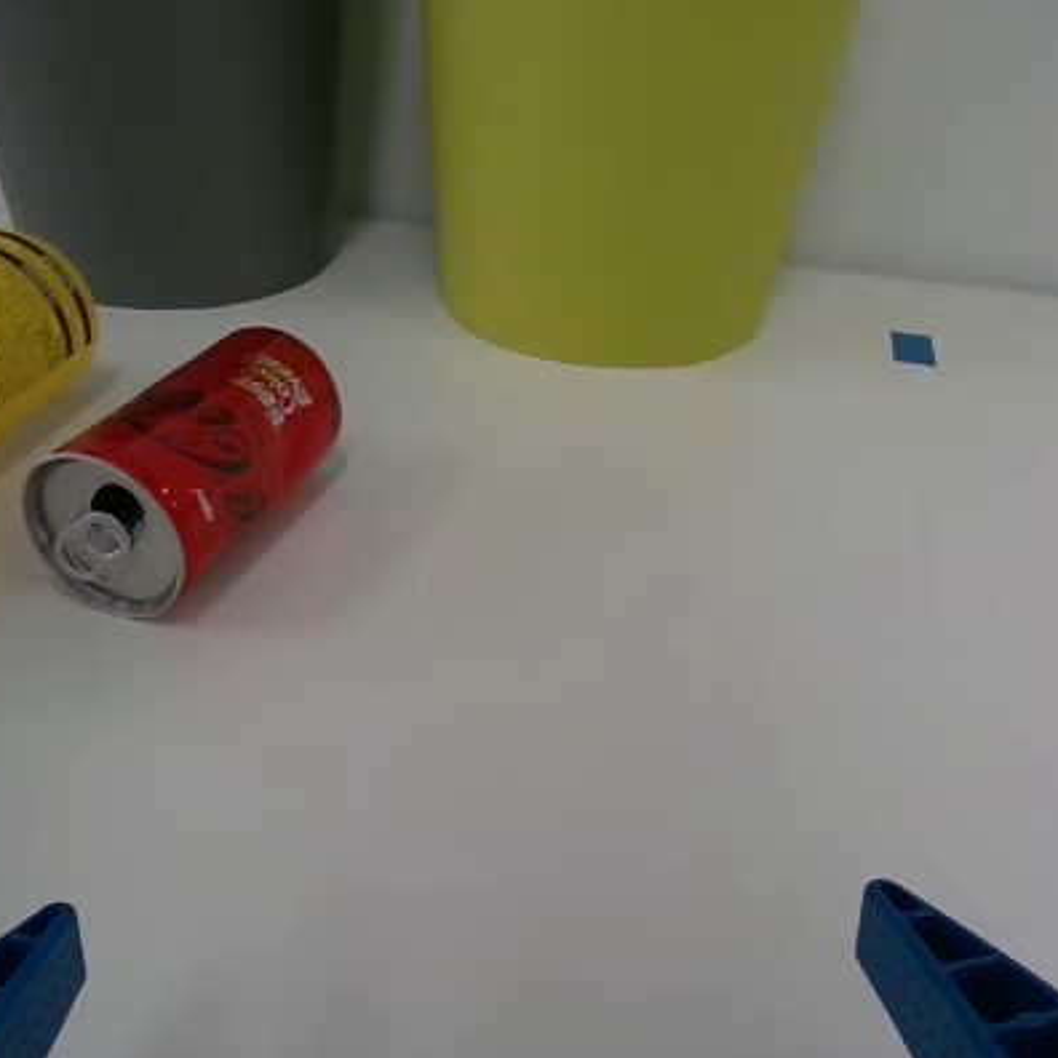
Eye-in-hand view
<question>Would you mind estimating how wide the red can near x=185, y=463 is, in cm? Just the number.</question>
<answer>5.1</answer>
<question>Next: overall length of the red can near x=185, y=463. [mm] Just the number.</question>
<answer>110</answer>
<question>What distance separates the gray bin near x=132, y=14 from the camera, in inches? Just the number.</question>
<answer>16.1</answer>
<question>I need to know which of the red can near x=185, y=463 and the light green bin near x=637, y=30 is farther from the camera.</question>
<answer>light green bin</answer>
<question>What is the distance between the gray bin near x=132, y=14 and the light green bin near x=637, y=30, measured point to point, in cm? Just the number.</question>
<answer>19.9</answer>
